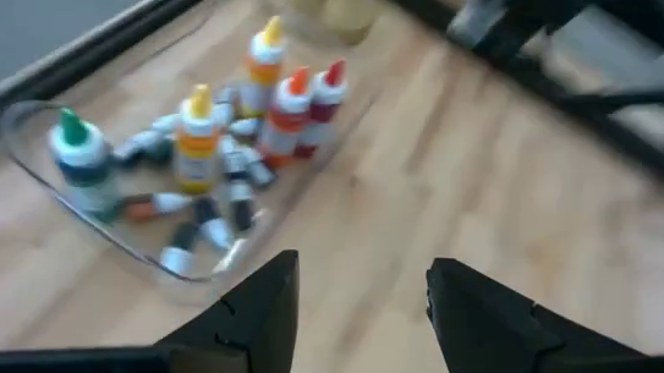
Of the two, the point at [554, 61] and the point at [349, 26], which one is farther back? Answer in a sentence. Of the point at [554, 61] and the point at [349, 26], the more remote from the camera is the point at [554, 61].
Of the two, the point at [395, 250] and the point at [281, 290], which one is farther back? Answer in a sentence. Of the point at [395, 250] and the point at [281, 290], the more remote from the camera is the point at [395, 250].
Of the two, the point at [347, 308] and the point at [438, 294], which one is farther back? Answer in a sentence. Of the point at [347, 308] and the point at [438, 294], the more remote from the camera is the point at [347, 308].
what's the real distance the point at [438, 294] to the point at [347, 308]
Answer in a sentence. The distance separating the point at [438, 294] and the point at [347, 308] is roughly 27.8 centimetres.
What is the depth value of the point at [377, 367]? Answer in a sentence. Looking through the camera, the point at [377, 367] is about 34.0 centimetres away.
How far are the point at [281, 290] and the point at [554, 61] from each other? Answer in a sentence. A straight line from the point at [281, 290] to the point at [554, 61] would be 82.0 centimetres long.
